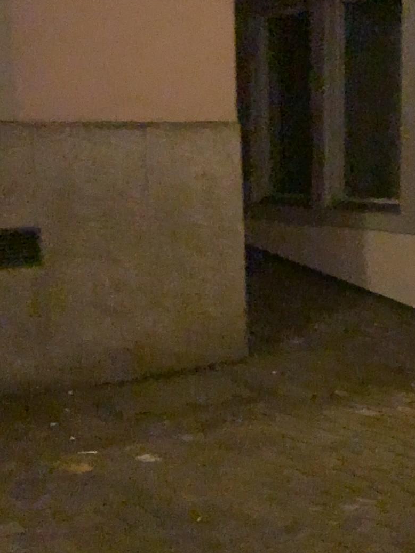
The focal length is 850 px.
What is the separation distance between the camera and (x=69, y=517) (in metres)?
3.00

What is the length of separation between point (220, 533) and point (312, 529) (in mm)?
321

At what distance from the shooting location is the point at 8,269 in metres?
4.40

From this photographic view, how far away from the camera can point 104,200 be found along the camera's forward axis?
461 centimetres

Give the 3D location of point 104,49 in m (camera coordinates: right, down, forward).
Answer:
(-0.54, -1.20, 4.53)

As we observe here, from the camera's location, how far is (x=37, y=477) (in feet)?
11.0

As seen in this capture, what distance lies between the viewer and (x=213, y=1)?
4.83m

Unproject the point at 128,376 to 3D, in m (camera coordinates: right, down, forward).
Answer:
(-0.43, 0.55, 4.72)

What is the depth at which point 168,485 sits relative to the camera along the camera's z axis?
329 centimetres

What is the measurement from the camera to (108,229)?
464cm

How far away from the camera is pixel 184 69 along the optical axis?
188 inches

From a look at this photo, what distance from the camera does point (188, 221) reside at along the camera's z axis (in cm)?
487

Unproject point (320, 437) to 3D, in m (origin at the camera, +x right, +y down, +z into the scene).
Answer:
(0.51, 0.72, 3.79)
